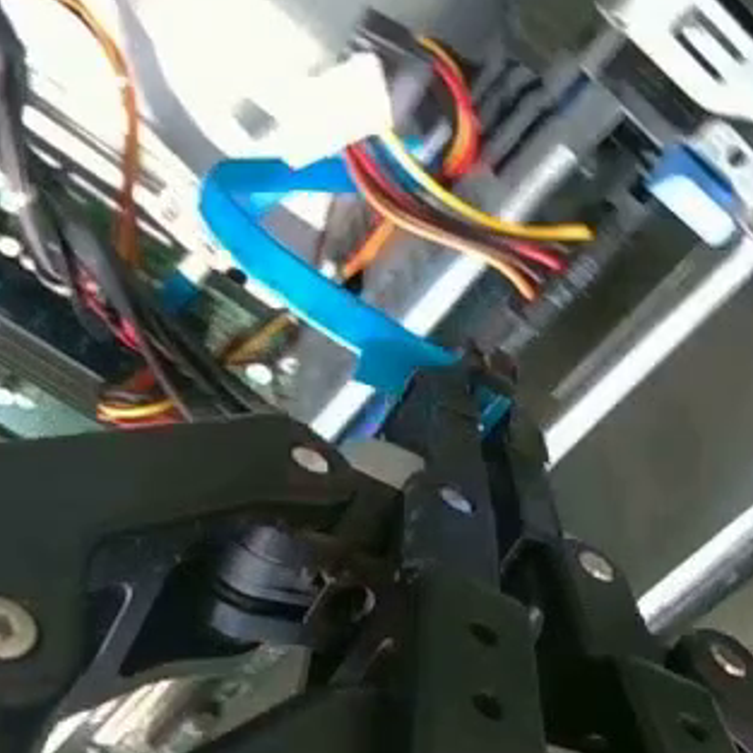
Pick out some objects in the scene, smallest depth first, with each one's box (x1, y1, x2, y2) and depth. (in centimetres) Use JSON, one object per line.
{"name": "white plastic connector", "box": [652, 176, 739, 248], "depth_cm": 16.9}
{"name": "white plastic connector", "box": [257, 53, 392, 168], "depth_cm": 17.7}
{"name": "multicolored wire bundle", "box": [342, 36, 592, 301], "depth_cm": 17.9}

